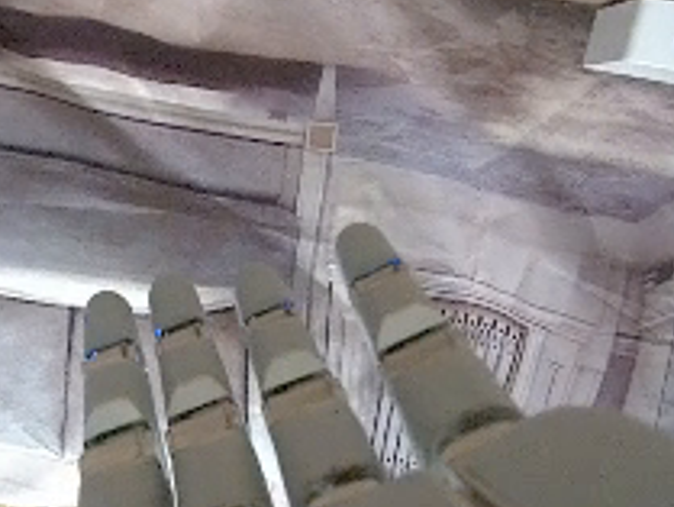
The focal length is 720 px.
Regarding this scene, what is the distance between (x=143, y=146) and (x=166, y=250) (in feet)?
0.294

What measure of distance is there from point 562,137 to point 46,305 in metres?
0.471

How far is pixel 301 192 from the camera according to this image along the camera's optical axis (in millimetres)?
705

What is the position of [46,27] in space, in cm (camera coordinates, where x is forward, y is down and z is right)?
(62.2, -18.2, -25.7)

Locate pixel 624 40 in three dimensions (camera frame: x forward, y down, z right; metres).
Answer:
(0.642, -0.142, 0.206)

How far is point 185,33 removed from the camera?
65.5 cm

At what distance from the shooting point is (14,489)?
65.4 centimetres

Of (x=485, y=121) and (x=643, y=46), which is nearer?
(x=643, y=46)

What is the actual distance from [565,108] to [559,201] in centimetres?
7.2

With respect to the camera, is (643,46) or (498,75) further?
(498,75)

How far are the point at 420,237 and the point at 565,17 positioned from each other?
0.200 meters

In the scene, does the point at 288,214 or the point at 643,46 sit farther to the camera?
the point at 288,214

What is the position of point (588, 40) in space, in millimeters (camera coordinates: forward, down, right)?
(698, -157, 197)

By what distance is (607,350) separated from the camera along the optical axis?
2.367ft

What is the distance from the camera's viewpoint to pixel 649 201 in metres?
0.722

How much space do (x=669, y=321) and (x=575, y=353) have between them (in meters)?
0.079

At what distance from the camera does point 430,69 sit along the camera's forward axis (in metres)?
0.690

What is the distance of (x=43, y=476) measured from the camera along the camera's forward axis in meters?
0.655

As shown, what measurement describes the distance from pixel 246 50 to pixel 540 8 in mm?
246

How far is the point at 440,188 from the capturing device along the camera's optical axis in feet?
2.377

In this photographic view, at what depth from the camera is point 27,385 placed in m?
0.627
